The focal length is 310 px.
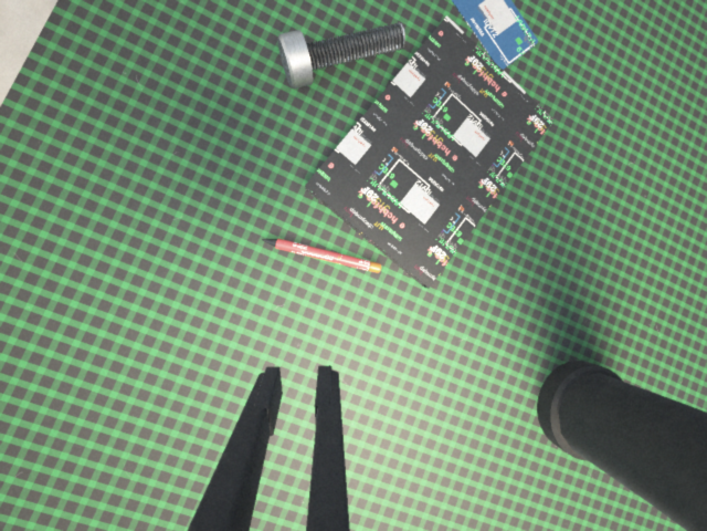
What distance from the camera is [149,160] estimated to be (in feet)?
0.827

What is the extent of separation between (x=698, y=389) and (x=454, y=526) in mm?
303

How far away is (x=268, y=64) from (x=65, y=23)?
6.19 inches

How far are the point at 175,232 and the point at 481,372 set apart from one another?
0.301m

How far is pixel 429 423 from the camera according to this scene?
286mm

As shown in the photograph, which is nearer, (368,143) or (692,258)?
(368,143)

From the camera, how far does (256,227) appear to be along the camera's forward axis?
26.4 centimetres

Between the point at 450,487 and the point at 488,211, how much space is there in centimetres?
26.2

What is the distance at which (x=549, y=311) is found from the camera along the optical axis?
30.7 cm

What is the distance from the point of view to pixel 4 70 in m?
0.388

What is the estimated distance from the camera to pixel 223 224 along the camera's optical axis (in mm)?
260

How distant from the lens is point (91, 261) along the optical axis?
24.4cm

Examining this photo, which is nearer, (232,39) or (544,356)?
(232,39)

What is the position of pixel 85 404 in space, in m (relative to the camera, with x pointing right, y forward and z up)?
(-0.211, 0.242, -0.109)

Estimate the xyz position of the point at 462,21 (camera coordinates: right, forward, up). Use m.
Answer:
(0.105, 0.296, 0.235)

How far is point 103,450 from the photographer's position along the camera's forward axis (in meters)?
0.244
